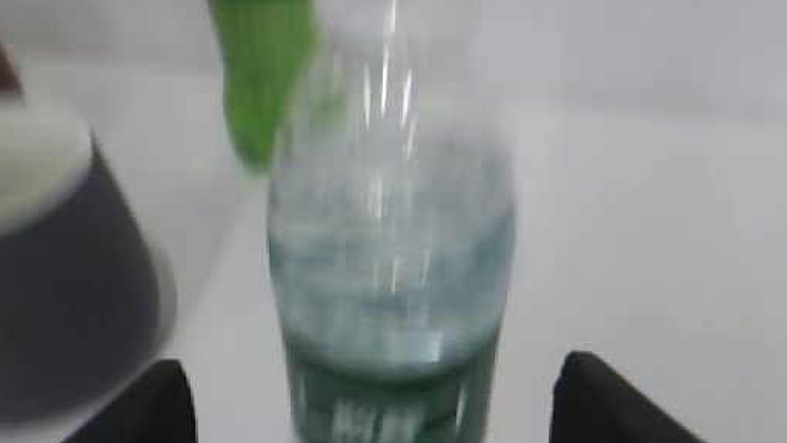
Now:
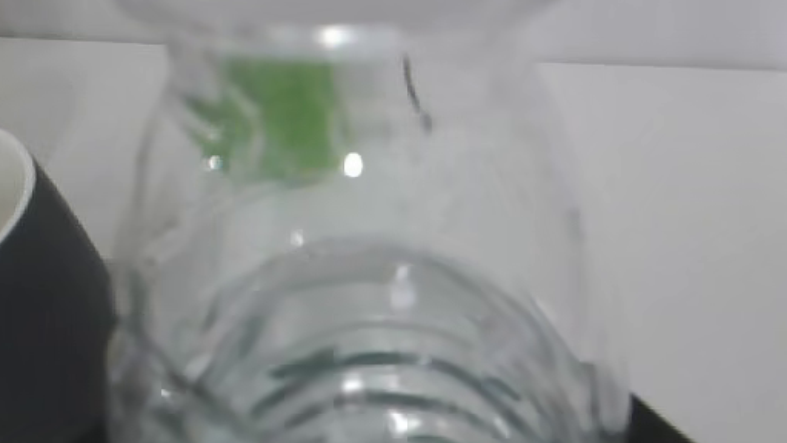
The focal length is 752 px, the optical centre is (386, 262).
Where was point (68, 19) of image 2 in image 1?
[118, 38]
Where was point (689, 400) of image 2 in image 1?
hidden
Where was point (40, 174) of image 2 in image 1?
[95, 144]
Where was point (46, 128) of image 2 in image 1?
[94, 126]
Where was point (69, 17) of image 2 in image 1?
[119, 37]
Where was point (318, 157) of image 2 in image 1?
hidden
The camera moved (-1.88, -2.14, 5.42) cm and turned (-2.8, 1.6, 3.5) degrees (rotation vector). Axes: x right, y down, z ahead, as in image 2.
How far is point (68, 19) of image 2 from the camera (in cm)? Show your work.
Match in image 1: (118, 38)
Lens distortion: small
With the camera's turn undone = (118, 38) rotated by (2.8, -1.6, -3.5) degrees = (75, 13)
Shift in x = 75 − 68 = 7 px, too small to triangulate
Estimated depth ≈ 38.9 cm
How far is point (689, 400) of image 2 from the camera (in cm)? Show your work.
Match in image 1: hidden, so can't triangulate
Estimated depth ≈ 20.4 cm
